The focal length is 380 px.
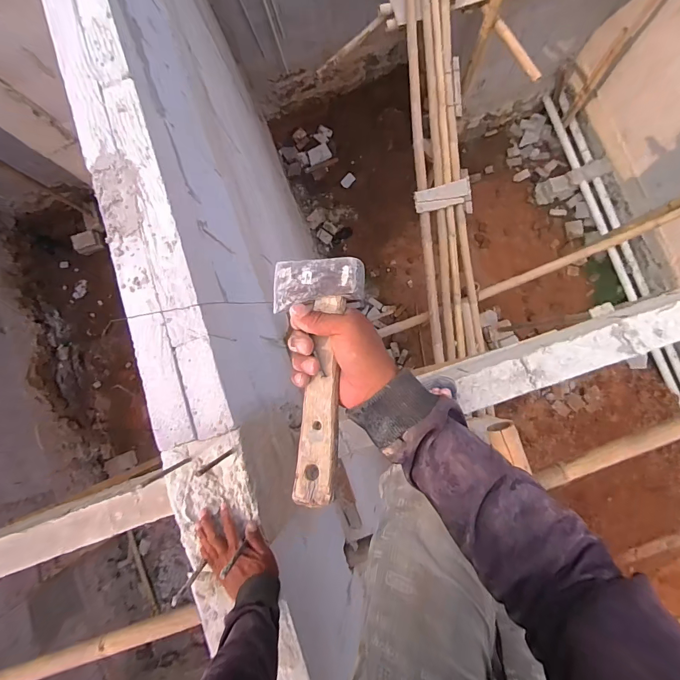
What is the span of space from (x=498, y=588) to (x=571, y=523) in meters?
0.08

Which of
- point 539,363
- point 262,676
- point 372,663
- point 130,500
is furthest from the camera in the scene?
point 130,500

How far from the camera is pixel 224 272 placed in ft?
3.09

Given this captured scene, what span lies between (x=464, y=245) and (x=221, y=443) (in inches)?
87.80

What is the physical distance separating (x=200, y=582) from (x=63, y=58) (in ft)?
3.65

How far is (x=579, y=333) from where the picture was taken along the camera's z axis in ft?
3.16

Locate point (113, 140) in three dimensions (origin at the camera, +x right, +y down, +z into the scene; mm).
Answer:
(-473, -416, 790)

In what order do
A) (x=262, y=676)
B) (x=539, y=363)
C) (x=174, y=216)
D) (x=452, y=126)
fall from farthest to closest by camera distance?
1. (x=452, y=126)
2. (x=539, y=363)
3. (x=174, y=216)
4. (x=262, y=676)

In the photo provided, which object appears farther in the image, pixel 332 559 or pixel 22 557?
pixel 22 557

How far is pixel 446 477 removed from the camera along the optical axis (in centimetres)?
32.2

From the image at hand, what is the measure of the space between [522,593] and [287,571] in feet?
2.70

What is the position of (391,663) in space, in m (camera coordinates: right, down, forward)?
(0.055, 0.339, 0.397)

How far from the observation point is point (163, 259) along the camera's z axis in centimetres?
74.4

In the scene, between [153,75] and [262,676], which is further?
[153,75]

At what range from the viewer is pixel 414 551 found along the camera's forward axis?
1.460 feet

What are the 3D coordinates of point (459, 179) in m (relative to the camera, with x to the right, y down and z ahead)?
(0.777, -1.049, 2.467)

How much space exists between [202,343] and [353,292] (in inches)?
17.74

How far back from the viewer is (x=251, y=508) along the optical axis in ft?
2.16

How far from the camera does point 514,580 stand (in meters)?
0.30

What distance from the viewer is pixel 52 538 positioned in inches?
45.02

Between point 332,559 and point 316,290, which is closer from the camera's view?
point 316,290

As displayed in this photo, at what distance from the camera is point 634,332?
931 millimetres

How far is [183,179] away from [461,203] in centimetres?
200.1
